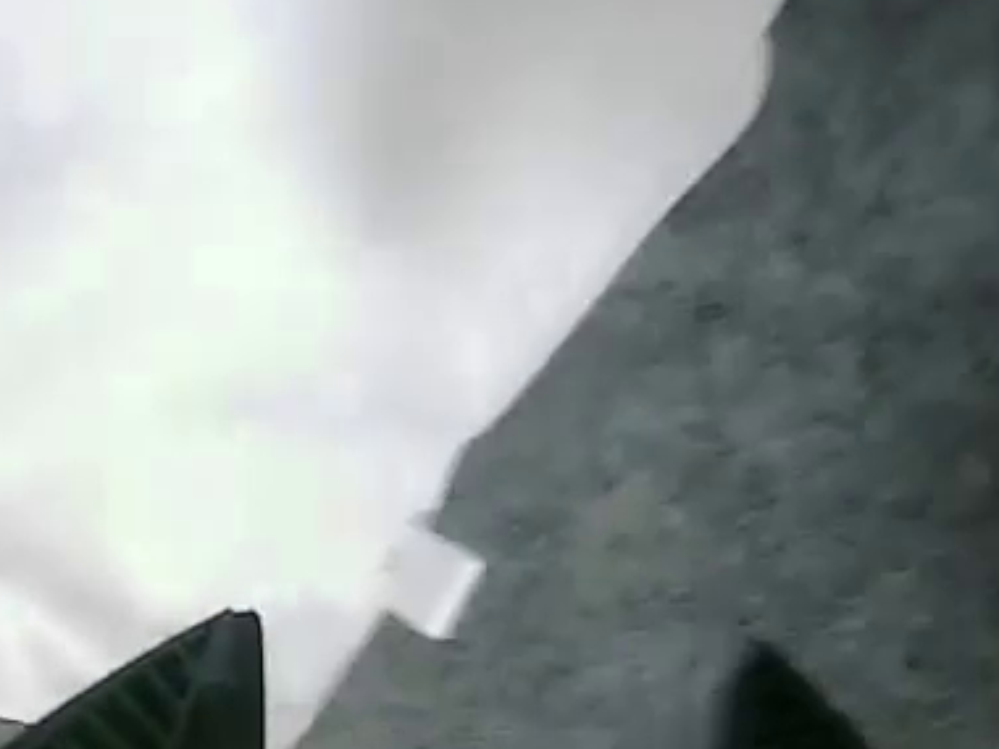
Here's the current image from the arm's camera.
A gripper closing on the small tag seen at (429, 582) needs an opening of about 1.5 centimetres.
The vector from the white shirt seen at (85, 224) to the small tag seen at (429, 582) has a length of 8.6 centimetres.
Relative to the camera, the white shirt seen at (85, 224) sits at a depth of 18.6 centimetres.
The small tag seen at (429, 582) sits 21.3 centimetres from the camera.
